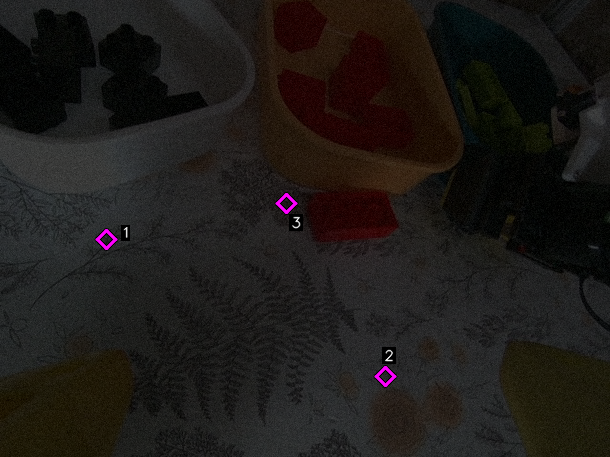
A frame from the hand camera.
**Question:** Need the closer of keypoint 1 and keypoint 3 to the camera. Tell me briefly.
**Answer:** In the depth comparison of keypoint 1 and keypoint 3, the closer one is keypoint 1.

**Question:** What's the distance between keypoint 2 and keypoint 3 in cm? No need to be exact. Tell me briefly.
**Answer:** As the crow flies, keypoint 2 to keypoint 3 is 14 cm.

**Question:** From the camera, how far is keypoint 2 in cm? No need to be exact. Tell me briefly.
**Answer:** Relative to the camera, keypoint 2 sits at a depth of 25 cm.

